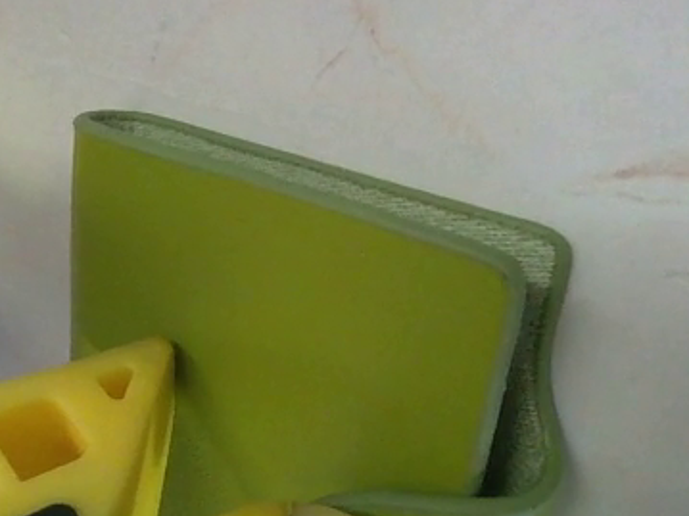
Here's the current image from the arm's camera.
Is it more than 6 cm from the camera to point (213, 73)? yes
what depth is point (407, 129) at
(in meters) approx. 0.100 m
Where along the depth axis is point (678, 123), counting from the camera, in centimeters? approx. 8.2 cm
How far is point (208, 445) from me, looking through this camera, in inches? approx. 4.4 in
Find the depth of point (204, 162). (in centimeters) approx. 10.3 cm
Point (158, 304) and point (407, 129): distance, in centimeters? approx. 4.5 cm
